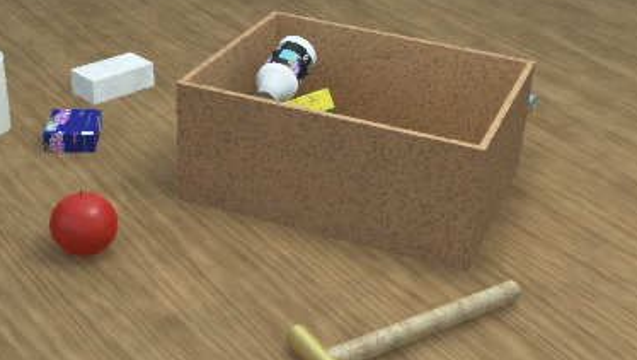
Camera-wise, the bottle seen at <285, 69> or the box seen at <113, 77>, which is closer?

Pretty sure it's the bottle.

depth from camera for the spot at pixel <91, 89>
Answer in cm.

Looks like 158 centimetres.

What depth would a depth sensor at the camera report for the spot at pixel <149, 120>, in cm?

155 centimetres, roughly.

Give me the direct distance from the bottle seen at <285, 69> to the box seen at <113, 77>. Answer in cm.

Just about 35 centimetres.

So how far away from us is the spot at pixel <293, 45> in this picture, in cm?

Roughly 142 centimetres from the viewpoint.

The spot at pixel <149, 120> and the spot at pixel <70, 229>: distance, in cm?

Straight line: 40 centimetres.

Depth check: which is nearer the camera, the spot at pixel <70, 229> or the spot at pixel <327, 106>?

Looks like the spot at pixel <70, 229>.

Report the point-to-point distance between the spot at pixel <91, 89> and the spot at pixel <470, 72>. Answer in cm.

About 59 centimetres apart.

